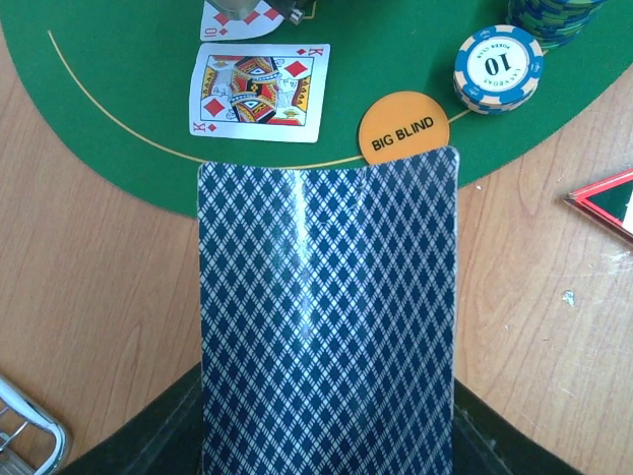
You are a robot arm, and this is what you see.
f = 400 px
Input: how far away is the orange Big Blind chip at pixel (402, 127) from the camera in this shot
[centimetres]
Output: That's 22.0 cm.
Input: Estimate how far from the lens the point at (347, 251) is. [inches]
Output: About 3.2 in from the camera.
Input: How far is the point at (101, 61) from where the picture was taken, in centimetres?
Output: The camera is 27.3 cm from the point at (101, 61).
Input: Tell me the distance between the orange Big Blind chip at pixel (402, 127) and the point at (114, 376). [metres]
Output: About 0.235 m, straight-line.
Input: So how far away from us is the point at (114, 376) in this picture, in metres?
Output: Estimated at 0.251 m.
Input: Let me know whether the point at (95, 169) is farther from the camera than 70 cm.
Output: no
